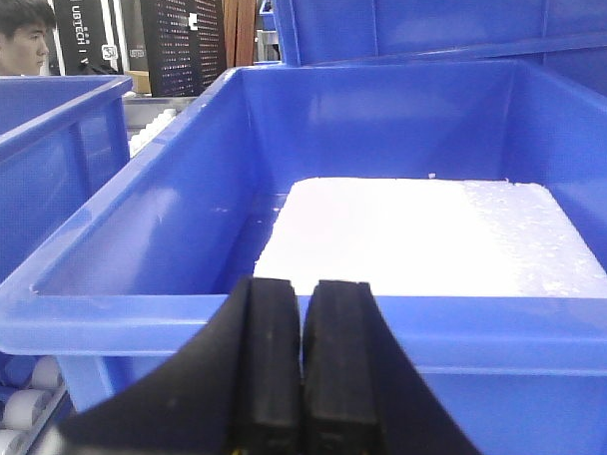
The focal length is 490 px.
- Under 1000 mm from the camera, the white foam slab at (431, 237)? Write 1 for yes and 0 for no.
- 1
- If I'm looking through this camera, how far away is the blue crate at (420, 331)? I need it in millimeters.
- 154 mm, roughly.
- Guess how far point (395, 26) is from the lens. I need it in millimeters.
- Somewhere near 581 mm.
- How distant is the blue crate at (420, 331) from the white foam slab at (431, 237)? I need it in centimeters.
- Straight line: 24.6 cm.
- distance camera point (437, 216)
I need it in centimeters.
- About 42.4 cm.
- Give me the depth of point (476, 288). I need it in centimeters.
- That's 32.8 cm.
